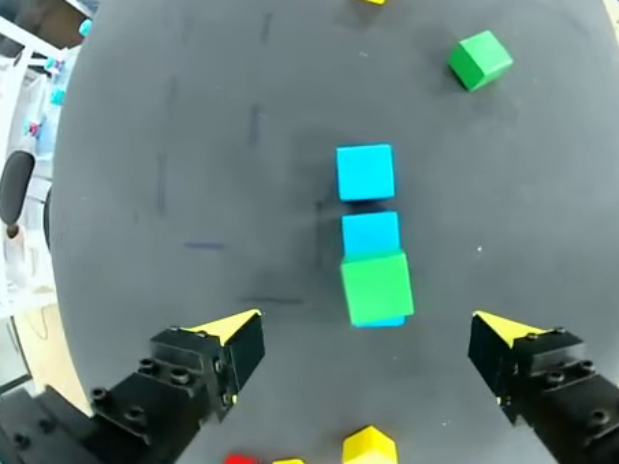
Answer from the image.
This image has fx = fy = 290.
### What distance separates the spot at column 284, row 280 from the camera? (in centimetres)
about 19.7 cm

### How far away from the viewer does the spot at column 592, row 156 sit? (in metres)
about 0.146 m

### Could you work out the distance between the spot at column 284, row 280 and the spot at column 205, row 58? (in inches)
about 7.6 in

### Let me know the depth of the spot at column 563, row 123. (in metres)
about 0.151 m

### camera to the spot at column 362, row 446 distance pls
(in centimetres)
about 17.4 cm

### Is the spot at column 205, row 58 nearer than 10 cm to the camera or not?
no

